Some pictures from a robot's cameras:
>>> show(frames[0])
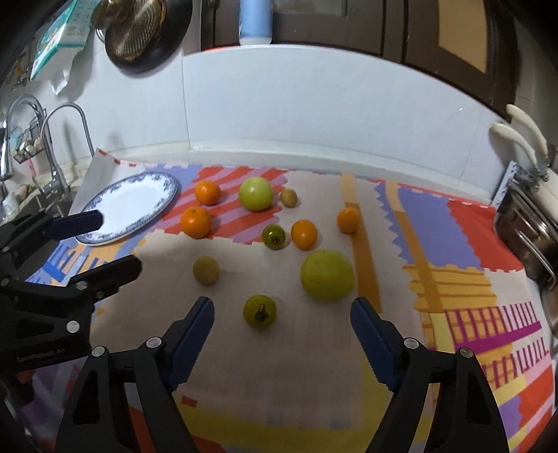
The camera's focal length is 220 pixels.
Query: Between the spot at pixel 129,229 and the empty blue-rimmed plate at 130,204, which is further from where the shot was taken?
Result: the empty blue-rimmed plate at 130,204
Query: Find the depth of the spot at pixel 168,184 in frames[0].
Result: 34.5 cm
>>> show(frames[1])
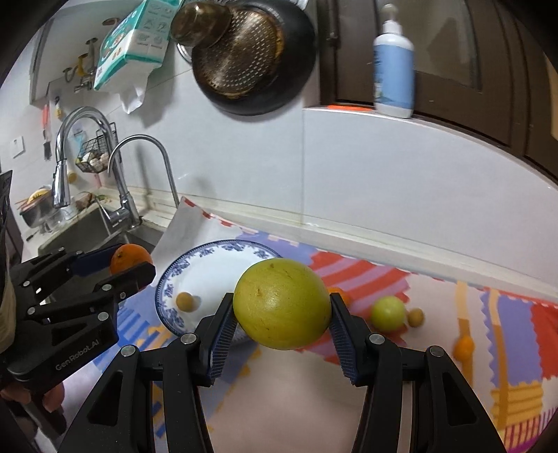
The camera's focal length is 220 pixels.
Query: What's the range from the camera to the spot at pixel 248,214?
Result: 42.7 cm
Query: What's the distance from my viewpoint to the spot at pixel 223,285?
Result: 32.6 cm
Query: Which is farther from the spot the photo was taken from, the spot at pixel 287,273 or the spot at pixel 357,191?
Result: the spot at pixel 357,191
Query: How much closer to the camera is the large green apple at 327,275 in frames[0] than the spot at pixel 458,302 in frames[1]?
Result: 8.3 cm
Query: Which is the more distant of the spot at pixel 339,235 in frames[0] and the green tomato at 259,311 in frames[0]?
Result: the spot at pixel 339,235 in frames[0]
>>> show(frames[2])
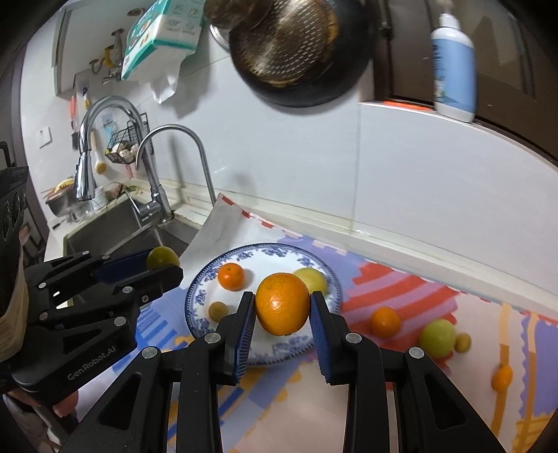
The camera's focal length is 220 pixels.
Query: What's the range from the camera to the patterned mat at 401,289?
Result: 28.3 cm
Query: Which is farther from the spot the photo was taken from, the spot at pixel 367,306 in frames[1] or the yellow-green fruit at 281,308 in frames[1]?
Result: the spot at pixel 367,306 in frames[1]
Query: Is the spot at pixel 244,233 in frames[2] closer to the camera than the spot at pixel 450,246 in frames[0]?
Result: nope
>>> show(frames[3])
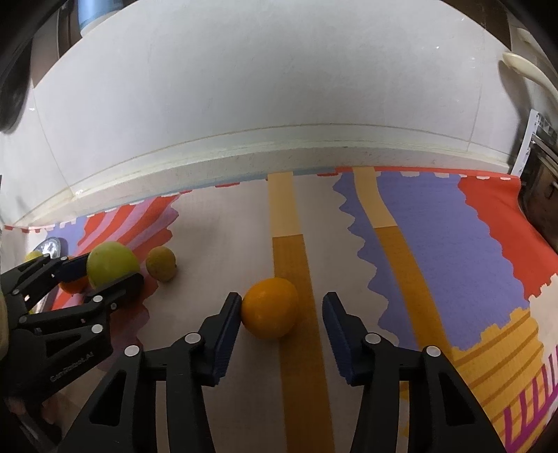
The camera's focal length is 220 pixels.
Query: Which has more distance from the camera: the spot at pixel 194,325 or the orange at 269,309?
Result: the spot at pixel 194,325
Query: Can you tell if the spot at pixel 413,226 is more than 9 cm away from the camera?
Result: yep
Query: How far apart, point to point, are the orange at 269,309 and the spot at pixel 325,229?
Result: 9.4 cm
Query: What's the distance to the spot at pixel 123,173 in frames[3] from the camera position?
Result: 20.3 cm
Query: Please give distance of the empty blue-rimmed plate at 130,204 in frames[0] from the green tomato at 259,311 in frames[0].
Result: 32.0 cm
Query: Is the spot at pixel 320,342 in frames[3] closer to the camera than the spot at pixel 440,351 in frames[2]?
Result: yep
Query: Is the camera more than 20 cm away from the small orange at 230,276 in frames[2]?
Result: yep
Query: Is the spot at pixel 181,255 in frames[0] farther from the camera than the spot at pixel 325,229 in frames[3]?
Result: yep
